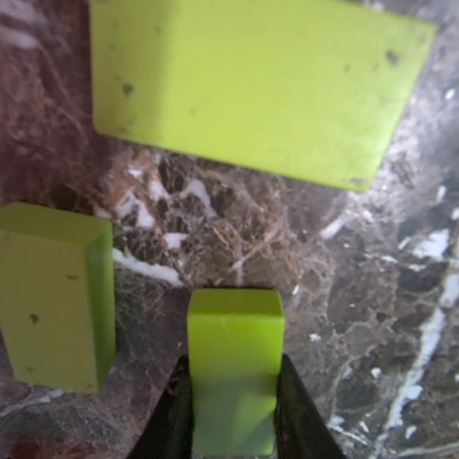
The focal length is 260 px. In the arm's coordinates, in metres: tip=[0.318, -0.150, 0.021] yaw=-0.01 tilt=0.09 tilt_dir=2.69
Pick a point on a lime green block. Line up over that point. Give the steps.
Lime green block: pixel (235, 358)
Spot straight below the gripper: (236, 368)
Offset right in the picture ~ 0.000 m
Offset up in the picture ~ 0.019 m
Picture right, in the arm's axes = (cos(yaw), sin(yaw)) = (cos(-0.01), sin(-0.01)) = (1.000, -0.010)
Picture up, in the arm's axes = (-sin(yaw), cos(yaw)) = (0.010, 1.000)
Move = offset right * picture right + offset up * picture up = 0.000 * (1.000, -0.010) + 0.019 * (0.010, 1.000) = (0.000, 0.019) m
Goal = tip + move = (0.318, -0.150) + (0.000, 0.019) = (0.318, -0.131) m
Length of the move = sqrt(0.000**2 + 0.019**2) = 0.019 m
Lined up to begin with (within 0.02 m)? 0.019 < 0.02, so yes
